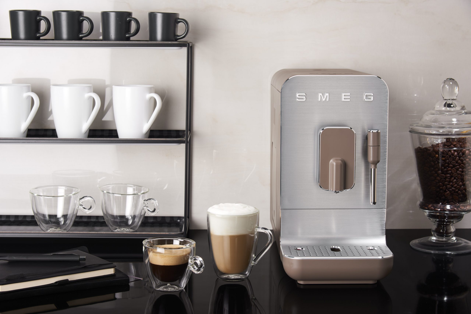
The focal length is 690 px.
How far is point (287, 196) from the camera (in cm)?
119.9
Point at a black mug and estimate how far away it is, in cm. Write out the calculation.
Location: (28, 25)
Opposite edges: (10, 23), (50, 27)
Size in the image = √((50 − 10)² + (27 − 23)²) = 40 px
Physical size ≈ 7.8 cm
Distance = focal length × physical size / size in the image = 690 × 7.8 / 40 = 134.6 cm
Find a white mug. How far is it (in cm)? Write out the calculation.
Location: (73, 109)
Opposite edges: (73, 138), (74, 84)
Size in the image = √((74 − 73)² + (138 − 84)²) = 54 px
Physical size ≈ 10.4 cm
Distance = focal length × physical size / size in the image = 690 × 10.4 / 54 = 132.9 cm
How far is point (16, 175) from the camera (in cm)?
145.9
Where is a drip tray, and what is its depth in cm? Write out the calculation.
Location: (336, 251)
Opposite edges: (281, 250), (391, 252)
Size in the image = √((391 − 281)² + (252 − 250)²) = 110 px
Physical size ≈ 18.7 cm
Distance = focal length × physical size / size in the image = 690 × 18.7 / 110 = 117.3 cm
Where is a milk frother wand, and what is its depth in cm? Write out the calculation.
Location: (373, 160)
Opposite edges: (372, 204), (374, 130)
Size in the image = √((374 − 372)² + (204 − 130)²) = 74 px
Physical size ≈ 12.6 cm
Distance = focal length × physical size / size in the image = 690 × 12.6 / 74 = 117.5 cm
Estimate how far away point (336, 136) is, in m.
1.179
